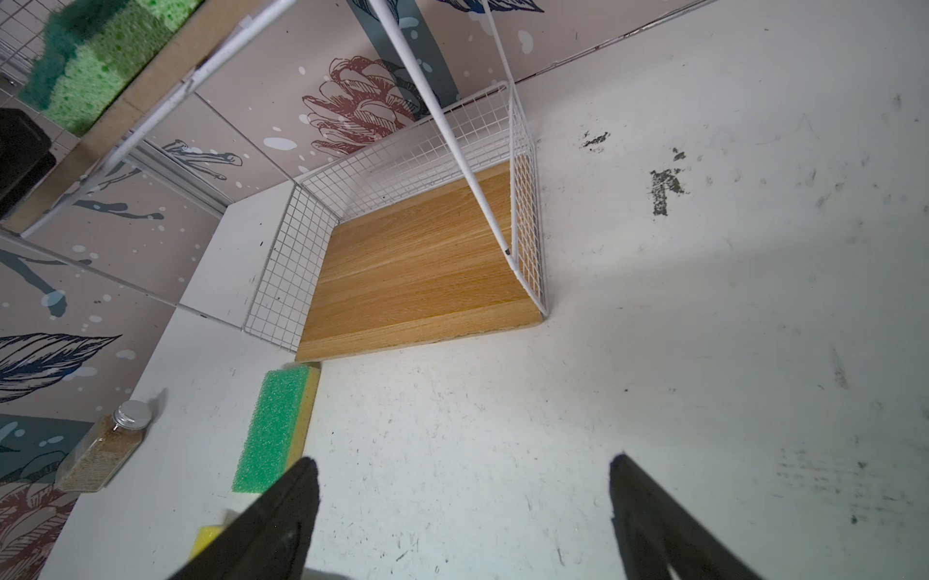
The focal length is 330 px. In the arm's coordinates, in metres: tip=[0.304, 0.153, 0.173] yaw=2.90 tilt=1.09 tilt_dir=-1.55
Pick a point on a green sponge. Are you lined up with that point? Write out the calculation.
Green sponge: pixel (276, 440)
Spot straight below the gripper: (565, 490)
Offset right in the image ≈ -0.281 m
Offset up in the image ≈ 0.046 m
Image right, in the arm's axes = (cos(yaw), sin(yaw)) = (cos(2.90), sin(2.90)) = (-0.971, 0.239)
Image up, in the arm's axes = (-sin(yaw), cos(yaw)) = (-0.239, -0.971)
Move = offset right · image right + offset up · image up = -0.281 · (-0.971, 0.239) + 0.046 · (-0.239, -0.971) = (0.262, -0.112) m
Goal = tip + move = (0.304, 0.153) + (0.262, -0.112) = (0.566, 0.041) m
Distance to move = √(0.262² + (-0.112)²) = 0.285 m
Lined up (within 0.02 m)? 0.285 ≥ 0.02, so no
